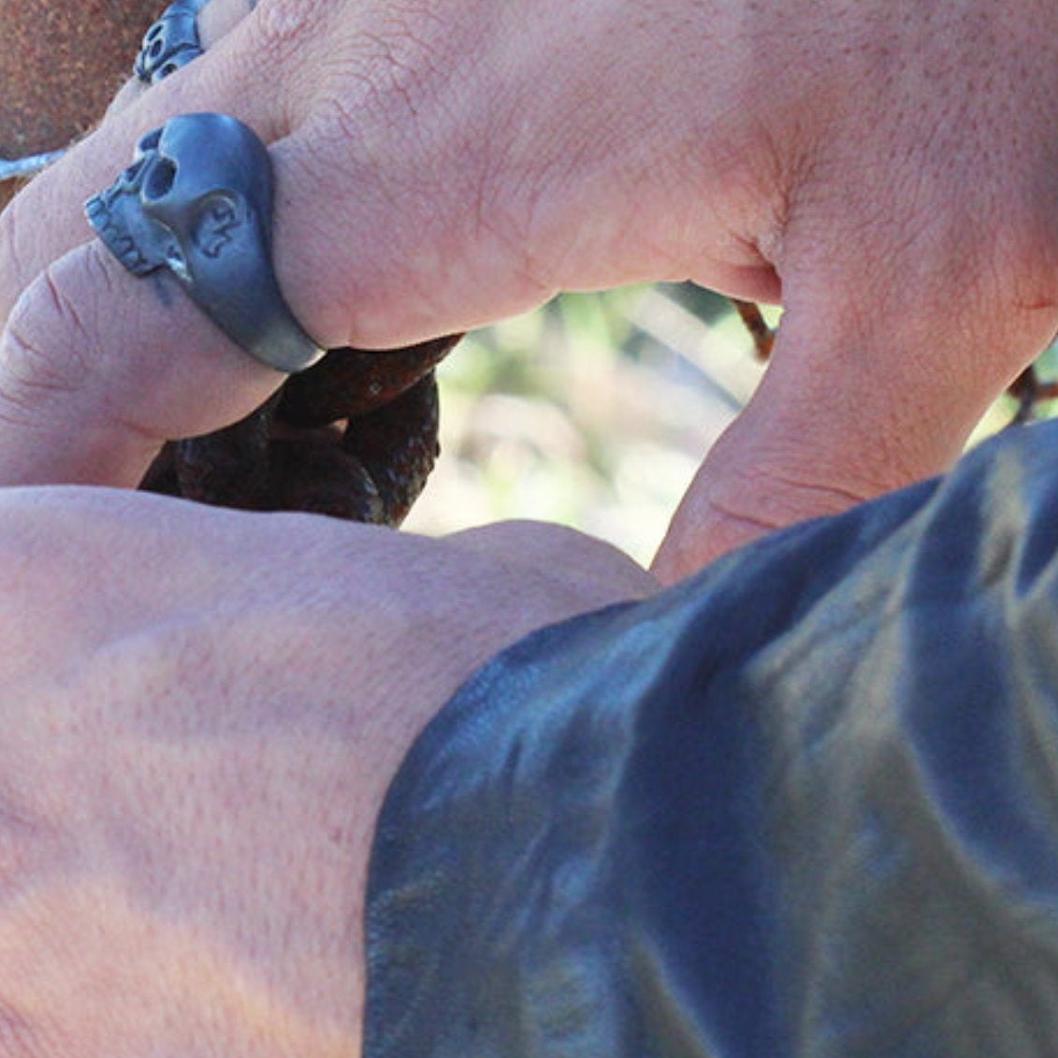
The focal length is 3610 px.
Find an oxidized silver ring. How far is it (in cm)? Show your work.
Pixel: (208, 231)
Edges: (148, 133), (292, 372)
Apparent size = √((292 − 148)² + (372 − 133)²) = 279 px
True size ≈ 2.8 cm
Distance from the camera = focal length × true size / apparent size = 3610 × 2.8 / 279 = 36.2 cm
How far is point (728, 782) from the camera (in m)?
0.281
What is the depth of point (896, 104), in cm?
35.6
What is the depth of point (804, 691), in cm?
27.8
